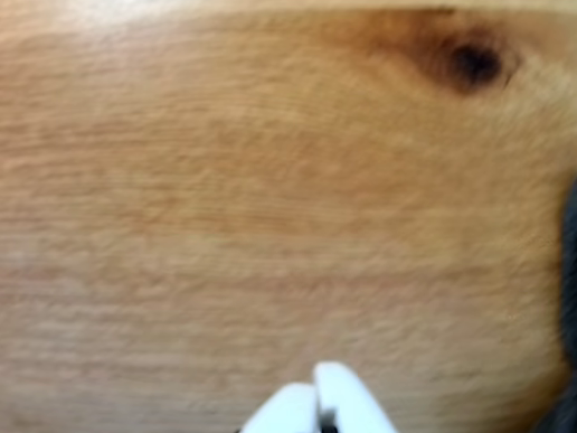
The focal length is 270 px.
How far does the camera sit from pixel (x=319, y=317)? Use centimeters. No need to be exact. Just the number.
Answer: 12
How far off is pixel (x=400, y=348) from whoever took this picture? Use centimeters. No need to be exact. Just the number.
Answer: 12
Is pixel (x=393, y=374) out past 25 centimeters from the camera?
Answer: No
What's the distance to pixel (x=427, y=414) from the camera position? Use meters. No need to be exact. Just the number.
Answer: 0.12
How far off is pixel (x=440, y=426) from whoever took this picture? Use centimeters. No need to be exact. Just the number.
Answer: 12
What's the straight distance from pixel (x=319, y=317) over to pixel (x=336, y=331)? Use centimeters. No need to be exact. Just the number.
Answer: 1
